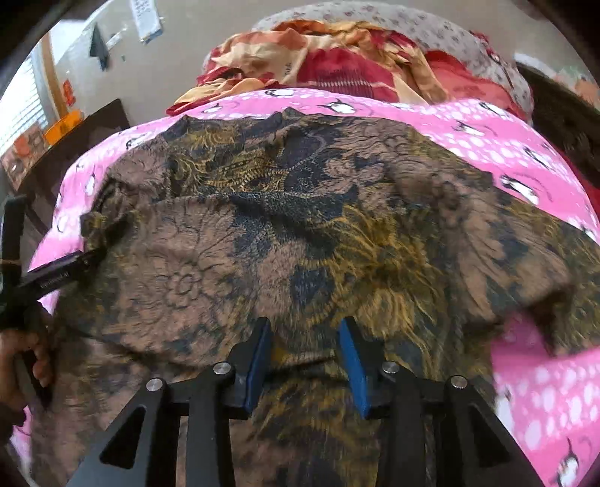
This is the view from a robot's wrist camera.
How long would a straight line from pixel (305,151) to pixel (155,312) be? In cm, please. 16.2 cm
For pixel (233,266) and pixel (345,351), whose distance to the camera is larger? pixel (233,266)
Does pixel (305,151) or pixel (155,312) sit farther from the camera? pixel (305,151)
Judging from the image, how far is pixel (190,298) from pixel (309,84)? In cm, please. 61.0 cm
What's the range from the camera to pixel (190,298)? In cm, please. 13.5 cm
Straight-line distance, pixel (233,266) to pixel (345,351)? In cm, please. 8.6 cm
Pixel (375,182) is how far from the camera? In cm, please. 13.3 cm
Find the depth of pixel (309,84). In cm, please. 47.4 cm
